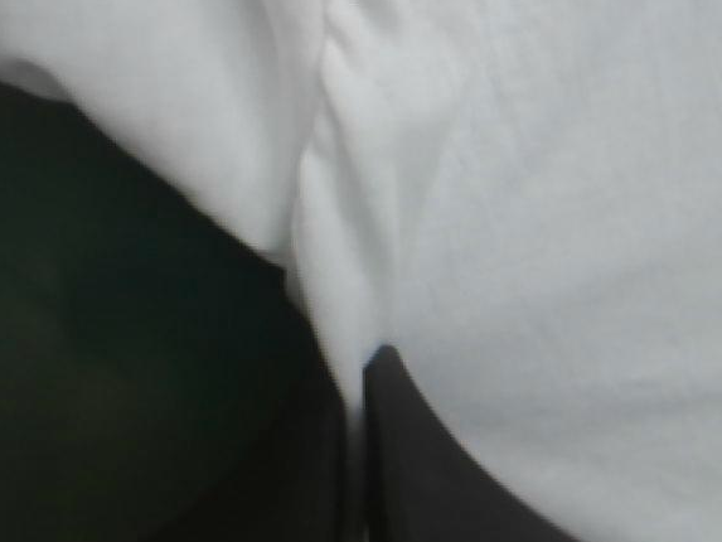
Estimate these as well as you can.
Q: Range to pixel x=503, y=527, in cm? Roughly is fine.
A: 7 cm
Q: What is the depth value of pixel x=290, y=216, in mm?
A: 115 mm
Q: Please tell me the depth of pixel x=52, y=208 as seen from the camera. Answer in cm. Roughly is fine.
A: 11 cm
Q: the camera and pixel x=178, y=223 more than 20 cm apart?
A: no
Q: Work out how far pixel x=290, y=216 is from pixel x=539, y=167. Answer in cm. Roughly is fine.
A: 5 cm
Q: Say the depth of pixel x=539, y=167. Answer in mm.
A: 127 mm
